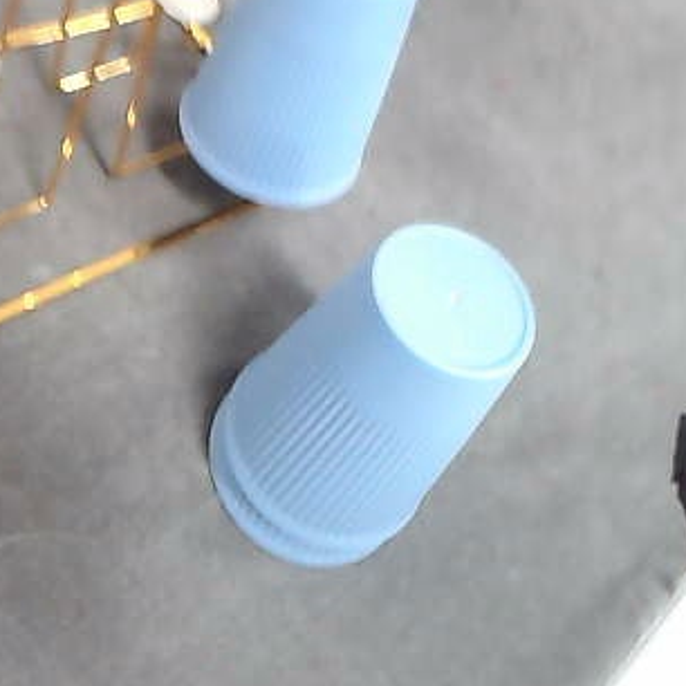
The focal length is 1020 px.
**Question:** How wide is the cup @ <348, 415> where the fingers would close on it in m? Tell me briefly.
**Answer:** 0.067 m

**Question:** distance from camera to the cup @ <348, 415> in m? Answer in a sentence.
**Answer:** The camera is 0.316 m from the cup @ <348, 415>.

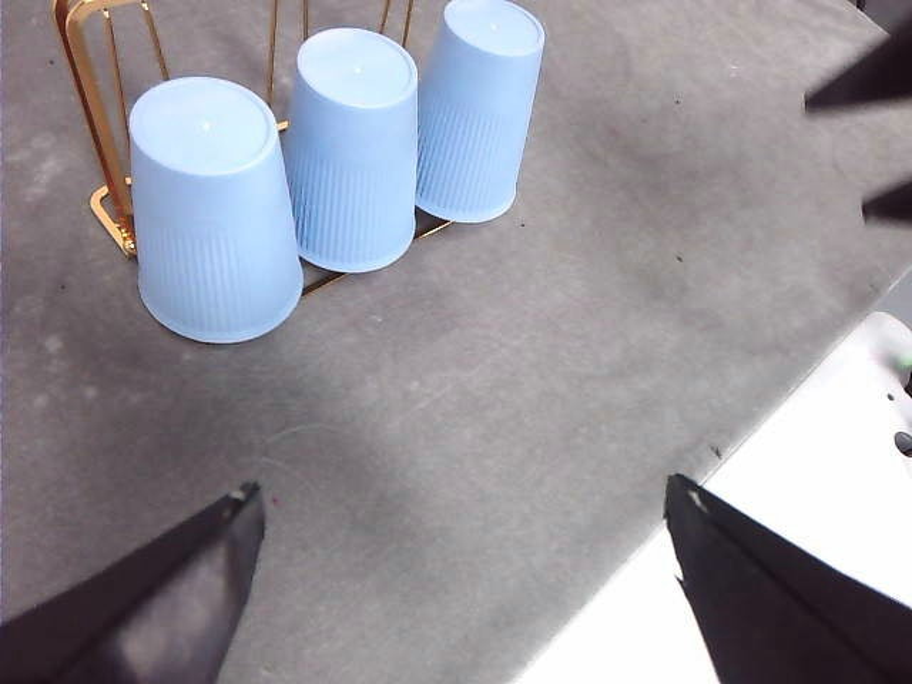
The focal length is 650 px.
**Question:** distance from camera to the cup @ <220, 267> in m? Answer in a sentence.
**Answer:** The camera is 0.289 m from the cup @ <220, 267>.

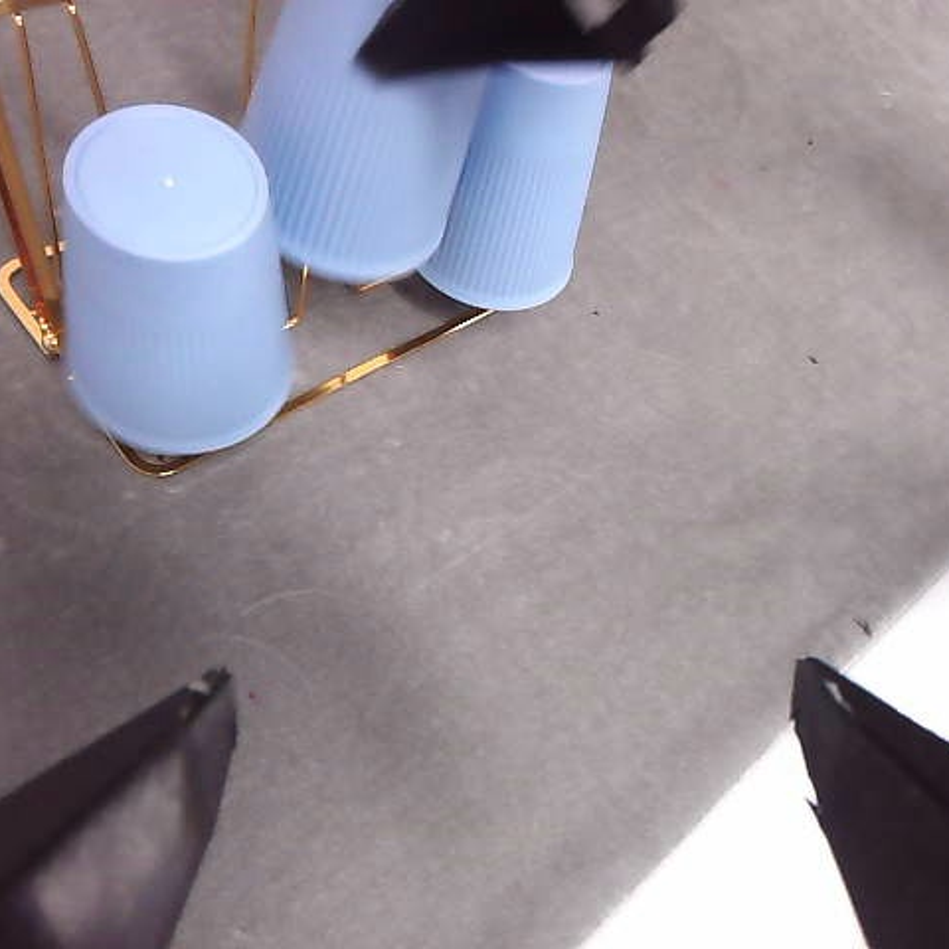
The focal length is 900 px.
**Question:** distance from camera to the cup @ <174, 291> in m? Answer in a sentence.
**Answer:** The camera is 0.266 m from the cup @ <174, 291>.

